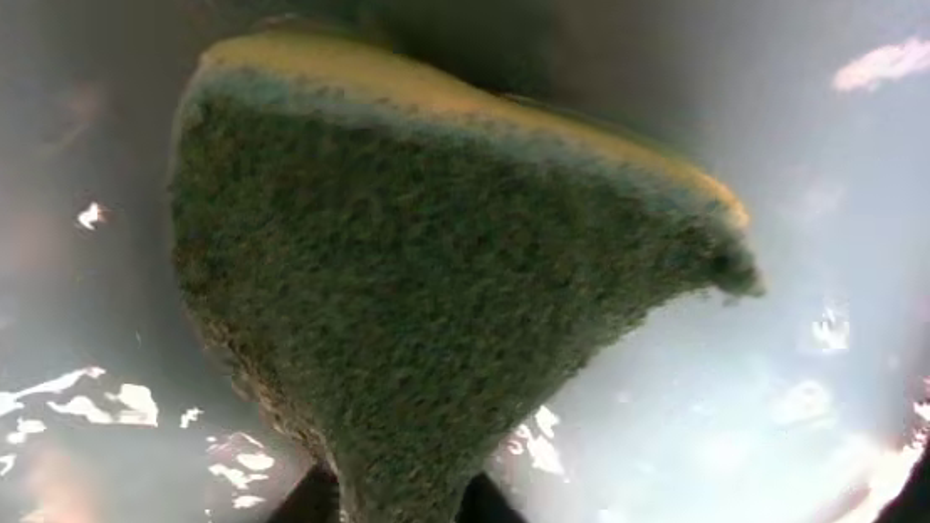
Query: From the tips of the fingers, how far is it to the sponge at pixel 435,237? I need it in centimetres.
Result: 5.0 centimetres
